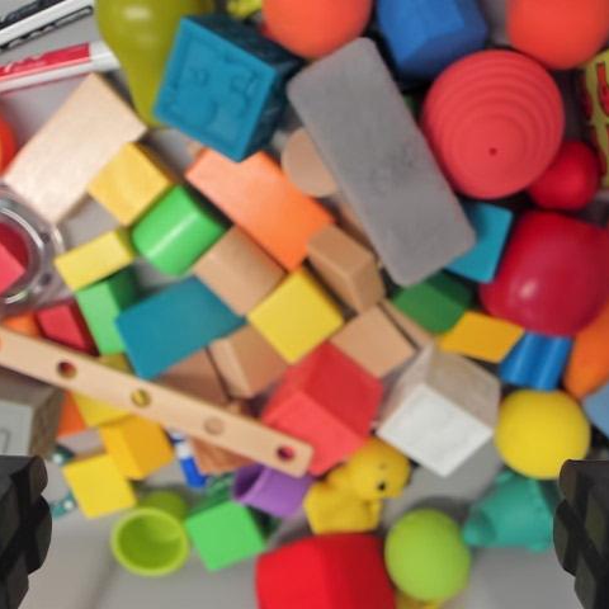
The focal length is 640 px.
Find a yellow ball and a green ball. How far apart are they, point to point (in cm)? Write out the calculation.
Yellow ball: pixel (542, 432), depth: about 42.1 cm
Green ball: pixel (426, 553), depth: about 45.3 cm
Gap in the image plane: about 11.6 cm
Depth gap = 45.3 - 42.1 = 3.2 cm
Distance = sqrt(gap in the image plane^2 + depth gap^2) = sqrt(11.6^2 + 3.2^2) = 12.0 cm
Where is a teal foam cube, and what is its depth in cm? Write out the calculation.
Position in the image: (225, 84)
Opposite edges: (168, 56), (283, 113)
Size in pixels = sqrt((283 - 168)^2 + (113 - 56)^2) = 128 px
Physical size: about 6.9 cm
Depth = focal length * physical size / size in pixels = 640 * 6.9 / 128 = 34.5 cm
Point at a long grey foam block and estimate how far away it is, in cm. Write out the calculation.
Position in the image: (382, 159)
Opposite edges: (325, 59), (439, 268)
Size in pixels = sqrt((439 - 325)^2 + (268 - 59)^2) = 238 px
Physical size: about 12.9 cm
Depth = focal length * physical size / size in pixels = 640 * 12.9 / 238 = 34.7 cm
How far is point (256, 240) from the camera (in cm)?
41.6
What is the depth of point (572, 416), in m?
0.426
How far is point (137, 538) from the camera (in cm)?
49.8
